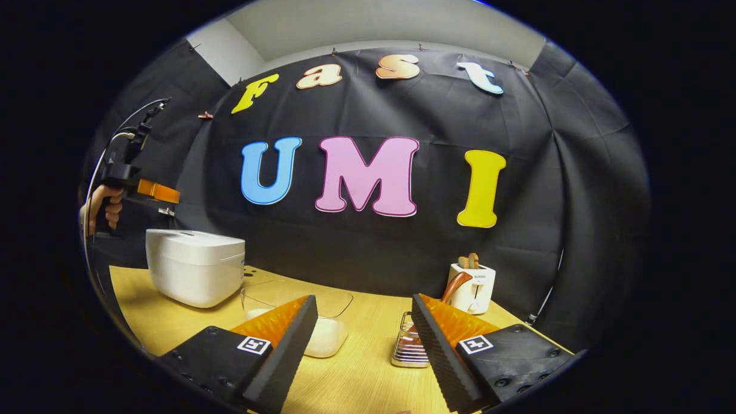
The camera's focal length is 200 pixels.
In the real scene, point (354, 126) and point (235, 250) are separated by 0.645 m, point to point.
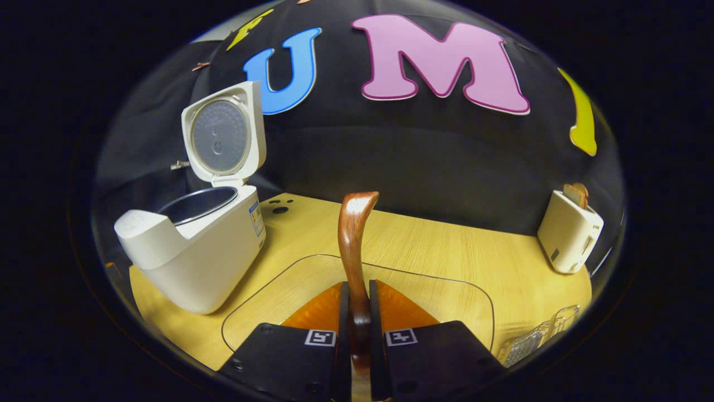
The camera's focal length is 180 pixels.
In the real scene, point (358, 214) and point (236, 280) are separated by 0.257 m, point to point.
